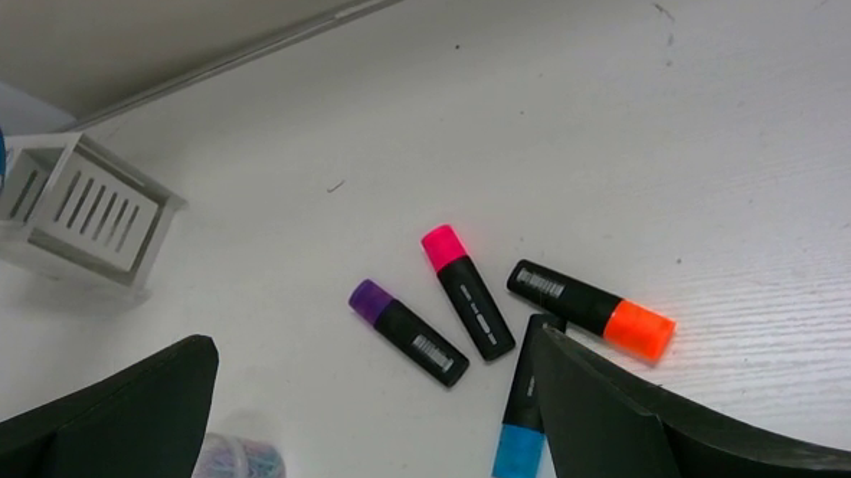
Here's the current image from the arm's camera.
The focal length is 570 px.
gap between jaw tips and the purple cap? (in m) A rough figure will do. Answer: 0.27 metres.
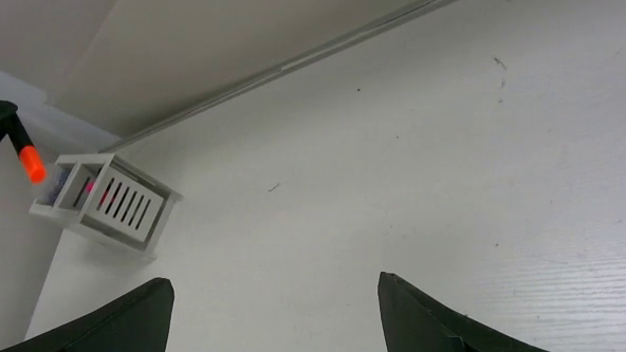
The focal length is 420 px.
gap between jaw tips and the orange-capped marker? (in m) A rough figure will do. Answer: 0.41 metres.
